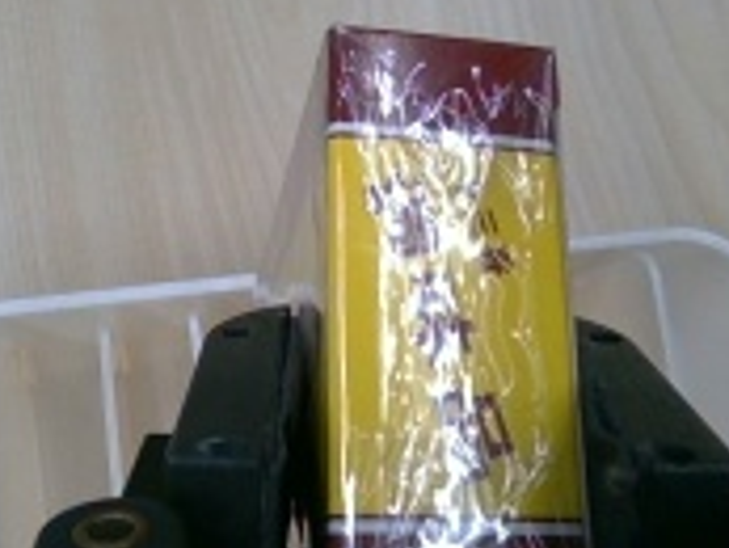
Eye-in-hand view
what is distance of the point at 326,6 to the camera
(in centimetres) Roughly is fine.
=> approximately 28 cm
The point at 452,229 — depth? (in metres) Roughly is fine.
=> approximately 0.09 m
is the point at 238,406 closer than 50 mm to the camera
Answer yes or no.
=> no
